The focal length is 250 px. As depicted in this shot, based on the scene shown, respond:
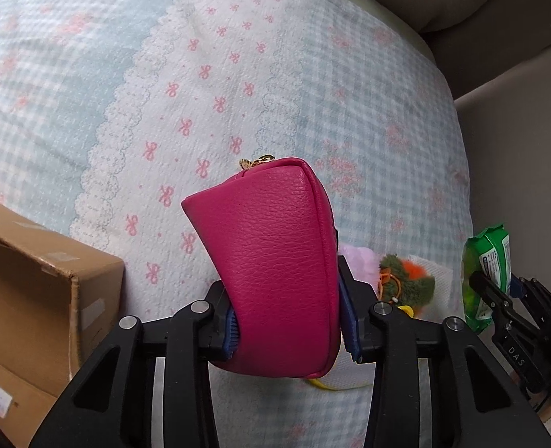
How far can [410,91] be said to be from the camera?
31.0 cm

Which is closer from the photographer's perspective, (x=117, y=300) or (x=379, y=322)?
(x=379, y=322)

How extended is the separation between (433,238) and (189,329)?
32.0 centimetres

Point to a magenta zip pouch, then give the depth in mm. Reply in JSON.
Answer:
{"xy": [275, 266], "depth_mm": 88}

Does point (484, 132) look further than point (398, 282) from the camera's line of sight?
Yes

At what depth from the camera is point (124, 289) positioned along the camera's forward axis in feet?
0.539

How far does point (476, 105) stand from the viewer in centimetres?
45.8

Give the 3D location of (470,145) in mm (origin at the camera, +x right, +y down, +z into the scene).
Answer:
(519, -196, 486)

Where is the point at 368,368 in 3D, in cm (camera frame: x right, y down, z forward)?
(8.5, 14.1, 19.7)

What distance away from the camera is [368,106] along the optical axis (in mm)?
270

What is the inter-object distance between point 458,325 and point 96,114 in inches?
10.78

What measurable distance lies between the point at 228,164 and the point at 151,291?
0.122m

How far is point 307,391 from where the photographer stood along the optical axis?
0.204 metres

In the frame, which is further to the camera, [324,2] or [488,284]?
[324,2]

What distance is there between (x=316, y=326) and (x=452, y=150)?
410mm

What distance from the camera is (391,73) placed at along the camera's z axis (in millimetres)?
300

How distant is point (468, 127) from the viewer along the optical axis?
19.21 inches

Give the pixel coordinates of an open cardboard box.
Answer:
[30,294]

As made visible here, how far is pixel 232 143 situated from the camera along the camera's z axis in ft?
0.674
